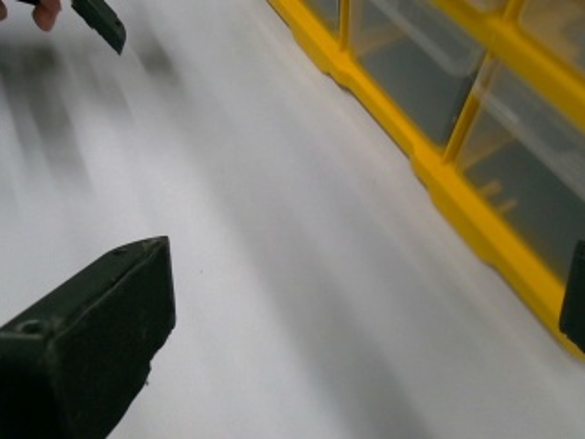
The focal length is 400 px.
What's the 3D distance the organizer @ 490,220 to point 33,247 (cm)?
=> 27.6
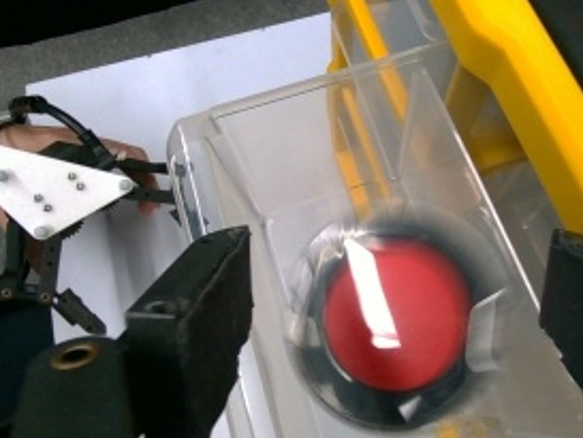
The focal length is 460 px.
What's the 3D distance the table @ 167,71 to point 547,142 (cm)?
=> 47.1
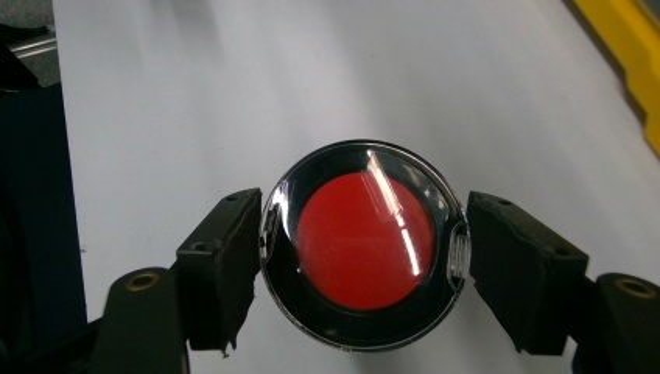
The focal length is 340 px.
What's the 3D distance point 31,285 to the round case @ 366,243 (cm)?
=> 26.6
